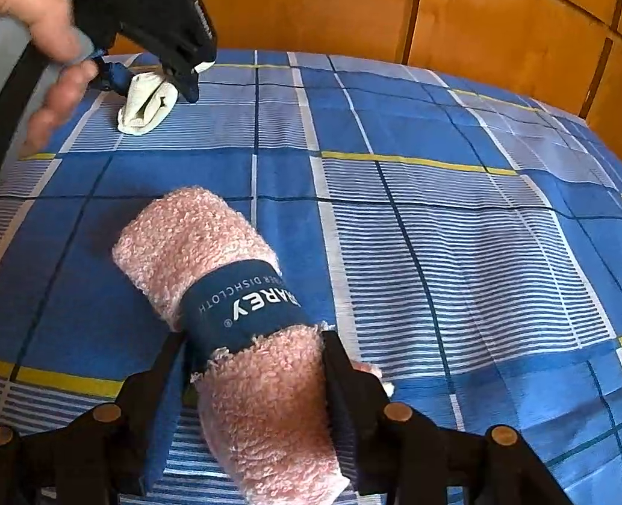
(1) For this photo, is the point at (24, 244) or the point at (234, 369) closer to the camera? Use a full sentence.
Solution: Between the point at (24, 244) and the point at (234, 369), the lens is nearest to the point at (234, 369).
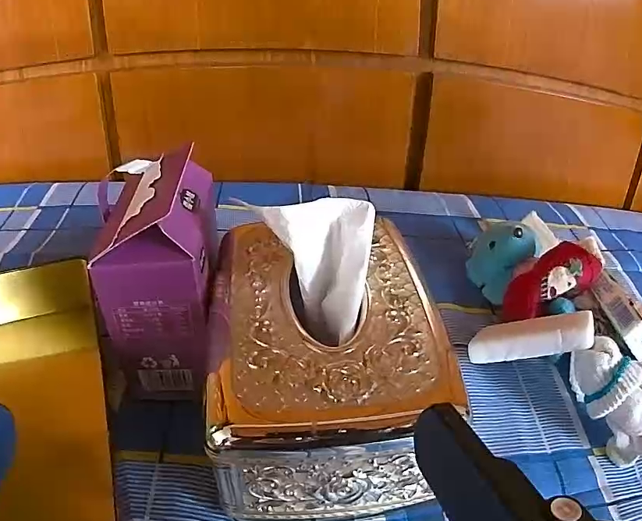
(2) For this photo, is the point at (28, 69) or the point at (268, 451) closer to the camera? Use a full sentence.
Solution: Between the point at (28, 69) and the point at (268, 451), the lens is nearest to the point at (268, 451).
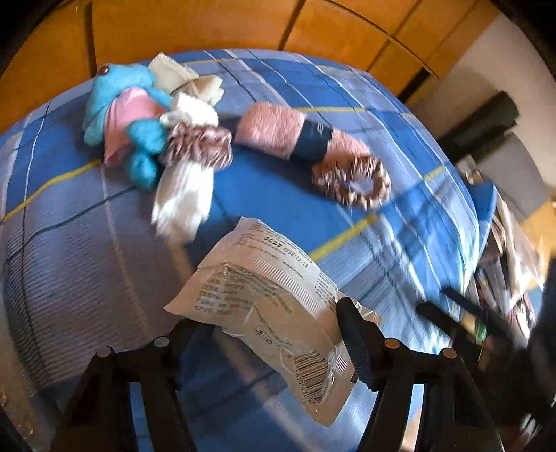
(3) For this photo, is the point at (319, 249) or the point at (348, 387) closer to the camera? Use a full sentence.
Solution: Between the point at (319, 249) and the point at (348, 387), the lens is nearest to the point at (348, 387).
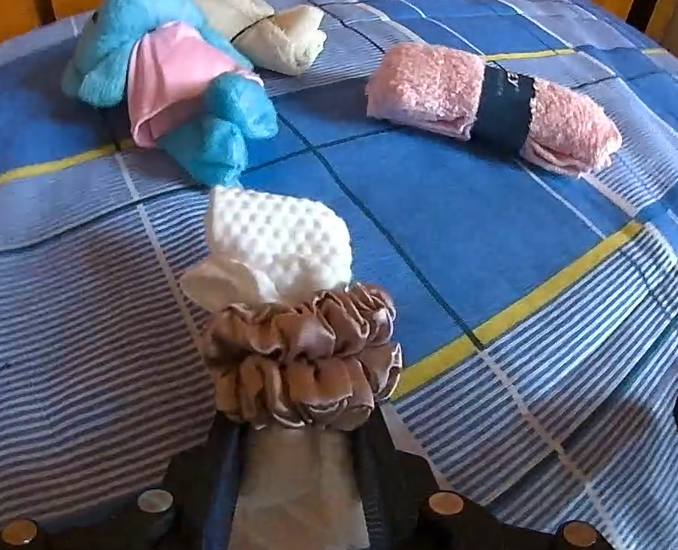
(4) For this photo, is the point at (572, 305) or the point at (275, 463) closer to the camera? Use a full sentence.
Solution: Between the point at (572, 305) and the point at (275, 463), the lens is nearest to the point at (275, 463).
